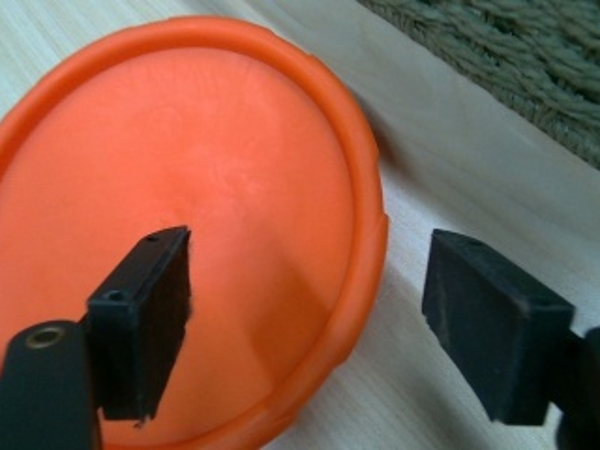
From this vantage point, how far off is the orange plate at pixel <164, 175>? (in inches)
Somewhere near 5.6 in.
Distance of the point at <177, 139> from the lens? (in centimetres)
Around 14.2 cm.
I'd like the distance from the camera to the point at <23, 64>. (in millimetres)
About 181 mm.
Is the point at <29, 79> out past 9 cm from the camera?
yes
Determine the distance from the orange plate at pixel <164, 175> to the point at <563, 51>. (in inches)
That's roughly 4.8 in.
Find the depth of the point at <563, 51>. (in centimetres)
Somewhere near 10.4 cm.
